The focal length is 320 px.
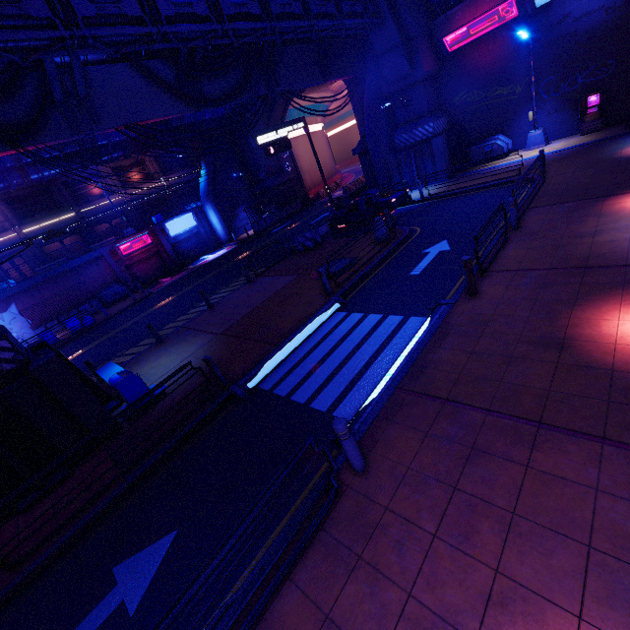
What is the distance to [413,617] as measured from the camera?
3381 millimetres

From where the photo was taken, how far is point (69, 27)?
27.2 feet

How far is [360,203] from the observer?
18516 millimetres

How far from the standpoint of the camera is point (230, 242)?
34.9 metres

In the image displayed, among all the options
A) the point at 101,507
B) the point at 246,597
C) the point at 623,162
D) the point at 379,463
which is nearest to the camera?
the point at 246,597

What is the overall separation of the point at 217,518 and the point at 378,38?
80.8 ft

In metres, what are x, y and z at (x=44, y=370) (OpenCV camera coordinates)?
(-6.74, 1.39, 7.85)

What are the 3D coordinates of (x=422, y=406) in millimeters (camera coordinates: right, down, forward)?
(1972, 1665, 5762)

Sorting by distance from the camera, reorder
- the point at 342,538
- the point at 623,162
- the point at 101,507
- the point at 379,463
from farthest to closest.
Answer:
the point at 623,162
the point at 101,507
the point at 379,463
the point at 342,538

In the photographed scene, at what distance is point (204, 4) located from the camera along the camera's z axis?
10695 mm

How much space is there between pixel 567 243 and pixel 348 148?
246 ft

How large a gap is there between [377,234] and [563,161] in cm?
974

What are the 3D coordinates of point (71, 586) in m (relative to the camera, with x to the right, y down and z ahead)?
(-4.24, 4.73, 5.49)

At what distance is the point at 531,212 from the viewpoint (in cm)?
1148

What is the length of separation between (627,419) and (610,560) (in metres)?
1.96

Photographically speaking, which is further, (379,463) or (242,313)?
(242,313)

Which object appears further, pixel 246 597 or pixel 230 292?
pixel 230 292

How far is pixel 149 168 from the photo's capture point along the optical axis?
3684cm

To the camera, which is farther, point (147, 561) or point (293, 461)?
point (147, 561)

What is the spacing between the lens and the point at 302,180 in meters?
38.9

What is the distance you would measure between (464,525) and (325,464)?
7.99 feet

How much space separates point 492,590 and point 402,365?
3999 millimetres

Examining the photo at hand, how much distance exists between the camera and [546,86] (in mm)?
18516
